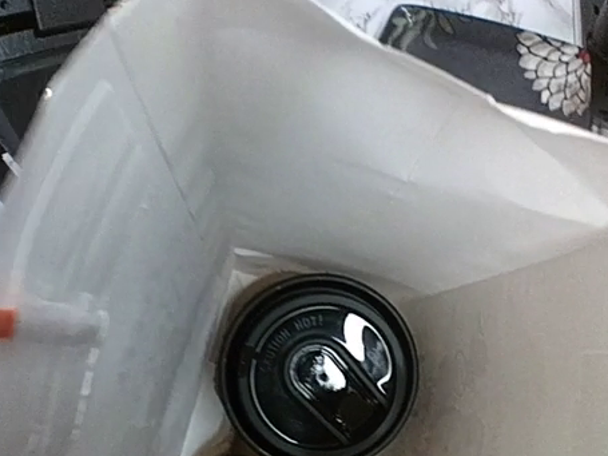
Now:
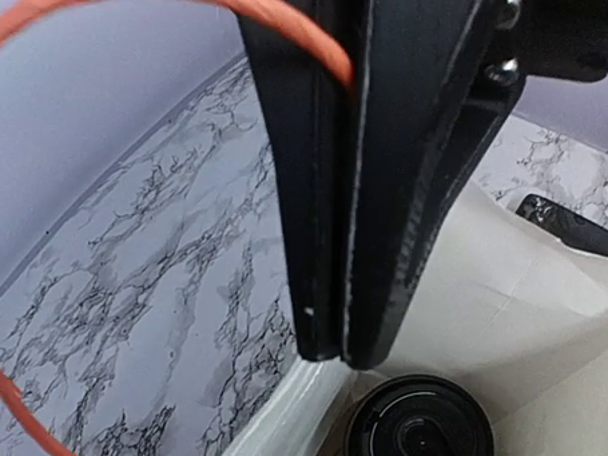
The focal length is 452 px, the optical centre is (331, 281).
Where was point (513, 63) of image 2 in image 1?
moved
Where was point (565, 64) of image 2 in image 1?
moved
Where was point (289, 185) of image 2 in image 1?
moved
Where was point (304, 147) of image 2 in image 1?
moved
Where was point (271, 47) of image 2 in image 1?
moved
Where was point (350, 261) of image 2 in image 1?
moved
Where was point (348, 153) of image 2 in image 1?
moved
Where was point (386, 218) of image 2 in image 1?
moved
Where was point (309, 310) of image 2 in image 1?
moved
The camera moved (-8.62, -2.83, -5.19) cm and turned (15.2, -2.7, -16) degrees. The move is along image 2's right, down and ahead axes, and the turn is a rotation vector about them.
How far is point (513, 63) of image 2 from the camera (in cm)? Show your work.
Match in image 1: it moved, so can't triangulate
Estimated depth: about 8.4 cm
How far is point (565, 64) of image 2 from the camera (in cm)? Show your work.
Match in image 1: it moved, so can't triangulate
Estimated depth: about 9.0 cm
